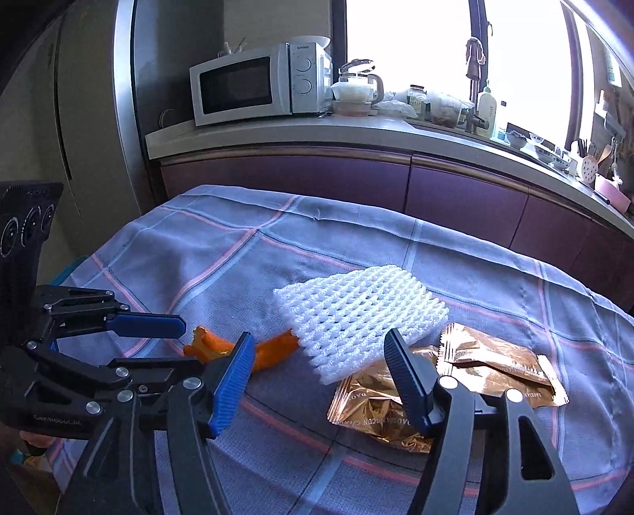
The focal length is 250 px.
[request] Is the spot at (321, 306) nearer than 300 millimetres to the camera or not?
[reply] yes
[request] Is the spot at (248, 315) nearer than 240 millimetres to the camera or not?
[reply] yes
[request] Is the spot at (465, 231) nearer than 750 millimetres to the camera or not?
[reply] yes
